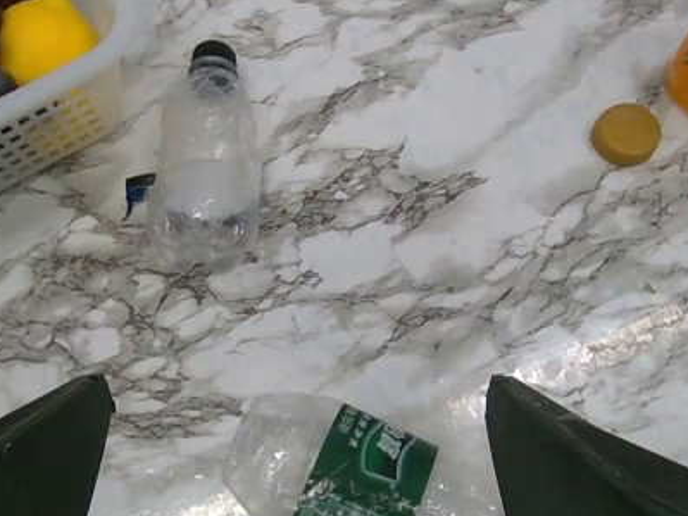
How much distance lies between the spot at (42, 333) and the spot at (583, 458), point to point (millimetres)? 371
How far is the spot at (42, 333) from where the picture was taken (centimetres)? 40
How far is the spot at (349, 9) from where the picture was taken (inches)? 19
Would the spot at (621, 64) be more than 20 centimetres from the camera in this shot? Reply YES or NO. YES.
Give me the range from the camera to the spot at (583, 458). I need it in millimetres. 95
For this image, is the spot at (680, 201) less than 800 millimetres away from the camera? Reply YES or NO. YES.
